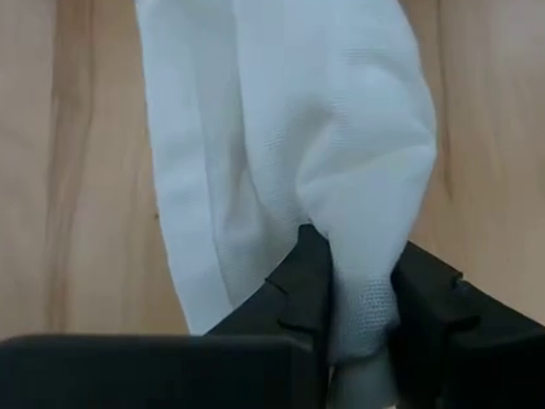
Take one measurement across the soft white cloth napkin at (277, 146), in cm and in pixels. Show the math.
Real size ≈ 7.0 cm
Endpoints: (154, 159), (435, 130)
Apparent size = √((435 - 154)² + (159 - 130)²) = 282 px
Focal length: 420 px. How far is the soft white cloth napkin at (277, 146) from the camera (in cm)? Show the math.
Depth = focal length × real size / apparent size = 420 × 7.0 / 282 = 10.4 cm
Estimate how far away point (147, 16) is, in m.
0.11
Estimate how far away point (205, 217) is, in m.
0.10
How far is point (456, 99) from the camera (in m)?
0.14
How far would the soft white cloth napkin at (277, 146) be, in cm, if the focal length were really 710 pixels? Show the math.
Depth = focal length × real size / apparent size = 710 × 7.0 / 282 = 17.6 cm
